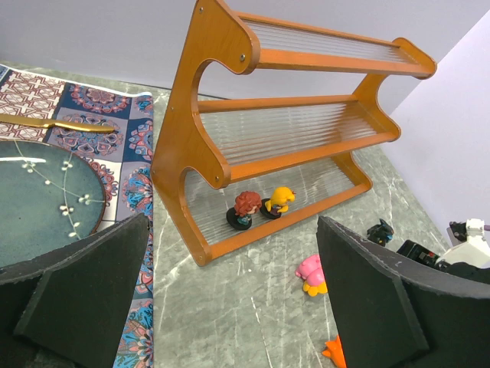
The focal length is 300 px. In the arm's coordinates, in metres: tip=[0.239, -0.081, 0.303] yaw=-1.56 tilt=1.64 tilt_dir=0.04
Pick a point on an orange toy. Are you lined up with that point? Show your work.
Orange toy: at (334, 352)
Where the gripper would land if lowered vertically: (140, 361)
Offset right in the picture ~ 0.262 m
Offset up in the picture ~ 0.037 m
Picture right, in the arm's axes = (cos(yaw), sin(yaw)) = (cos(-1.56), sin(-1.56)) = (0.011, -1.000)
Picture up, in the arm's axes = (-sin(yaw), cos(yaw)) = (1.000, 0.011)
Move = offset right * picture right + offset up * picture up = 0.262 * (0.011, -1.000) + 0.037 * (1.000, 0.011) = (0.040, -0.262) m
New position = tip + move = (0.239, -0.081) + (0.040, -0.262) = (0.279, -0.343) m
Length of the move = sqrt(0.040**2 + (-0.262)**2) = 0.265 m
Lined up (within 0.02 m)? 0.265 >= 0.02, so no
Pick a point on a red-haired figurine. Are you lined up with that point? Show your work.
Red-haired figurine: at (247, 202)
Where the gripper would land if lowered vertically: (140, 361)
Offset right in the picture ~ 0.100 m
Offset up in the picture ~ 0.219 m
Picture right, in the arm's axes = (cos(yaw), sin(yaw)) = (cos(-1.56), sin(-1.56)) = (0.011, -1.000)
Picture up, in the arm's axes = (-sin(yaw), cos(yaw)) = (1.000, 0.011)
Move = offset right * picture right + offset up * picture up = 0.100 * (0.011, -1.000) + 0.219 * (1.000, 0.011) = (0.220, -0.098) m
New position = tip + move = (0.239, -0.081) + (0.220, -0.098) = (0.459, -0.179) m
Length of the move = sqrt(0.220**2 + (-0.098)**2) = 0.241 m
Lined up (within 0.02 m)? 0.241 >= 0.02, so no
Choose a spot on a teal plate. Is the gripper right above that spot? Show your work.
Teal plate: at (51, 191)
Where the gripper would land if lowered vertically: (140, 361)
Offset right in the picture ~ -0.175 m
Offset up in the picture ~ 0.193 m
Picture right, in the arm's axes = (cos(yaw), sin(yaw)) = (cos(-1.56), sin(-1.56)) = (0.011, -1.000)
Picture up, in the arm's axes = (-sin(yaw), cos(yaw)) = (1.000, 0.011)
Move = offset right * picture right + offset up * picture up = -0.175 * (0.011, -1.000) + 0.193 * (1.000, 0.011) = (0.191, 0.177) m
New position = tip + move = (0.239, -0.081) + (0.191, 0.177) = (0.430, 0.096) m
Length of the move = sqrt(0.191**2 + 0.177**2) = 0.260 m
Lined up (within 0.02 m)? 0.260 >= 0.02, so no
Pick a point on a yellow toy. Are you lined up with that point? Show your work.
Yellow toy: at (274, 206)
Where the gripper would land if lowered vertically: (140, 361)
Offset right in the picture ~ 0.163 m
Offset up in the picture ~ 0.252 m
Picture right, in the arm's axes = (cos(yaw), sin(yaw)) = (cos(-1.56), sin(-1.56)) = (0.011, -1.000)
Picture up, in the arm's axes = (-sin(yaw), cos(yaw)) = (1.000, 0.011)
Move = offset right * picture right + offset up * picture up = 0.163 * (0.011, -1.000) + 0.252 * (1.000, 0.011) = (0.254, -0.160) m
New position = tip + move = (0.239, -0.081) + (0.254, -0.160) = (0.493, -0.241) m
Length of the move = sqrt(0.254**2 + (-0.160)**2) = 0.300 m
Lined up (within 0.02 m)? 0.300 >= 0.02, so no
